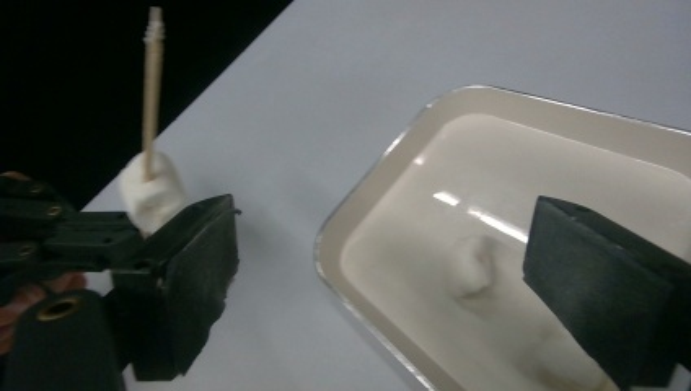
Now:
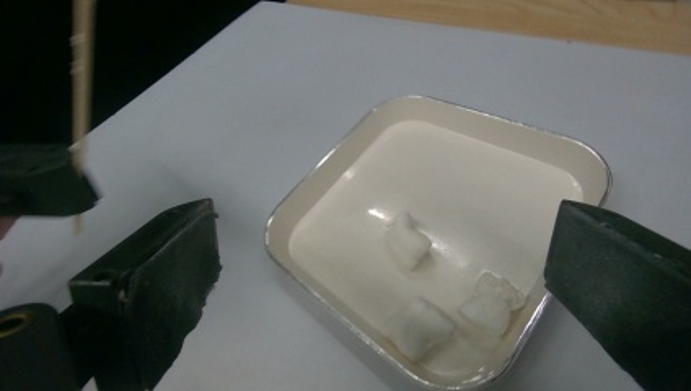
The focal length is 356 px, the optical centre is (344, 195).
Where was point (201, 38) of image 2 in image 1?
[252, 33]
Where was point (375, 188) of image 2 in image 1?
[433, 195]
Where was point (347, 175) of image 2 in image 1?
[402, 180]
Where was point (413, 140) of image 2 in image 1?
[476, 138]
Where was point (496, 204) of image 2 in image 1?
hidden
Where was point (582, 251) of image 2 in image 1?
on the gripper
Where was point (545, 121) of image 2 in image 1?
[648, 106]
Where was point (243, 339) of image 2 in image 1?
[297, 362]
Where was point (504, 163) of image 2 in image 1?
[592, 164]
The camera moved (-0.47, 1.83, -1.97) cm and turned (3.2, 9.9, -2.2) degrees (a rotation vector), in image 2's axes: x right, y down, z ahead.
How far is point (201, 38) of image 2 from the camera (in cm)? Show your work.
Same point in image 1: (252, 33)
Lens distortion: small
Corrected for the turn = (252, 33) rotated by (-3.2, -9.9, 2.2) degrees = (192, 43)
Parallax in x = 192 - 201 = -9 px, too small to triangulate
Depth ≈ 60.4 cm
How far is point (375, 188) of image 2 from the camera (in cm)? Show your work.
Same point in image 1: (433, 195)
Lens distortion: small
Corrected for the turn = (433, 195) rotated by (-3.2, -9.9, 2.2) degrees = (369, 217)
Parallax in y = 217 - 188 = 29 px
Pixels from centre = 217 - 195 = 22 px
Depth = (focal length · move down - pixels from centre · move ahead) / parallax = (356 · 1.83 - 22 · (-1.97)) / 29 = (651.48 - (-43.34)) / 29 = 694.82 / 29 = 24.0 cm
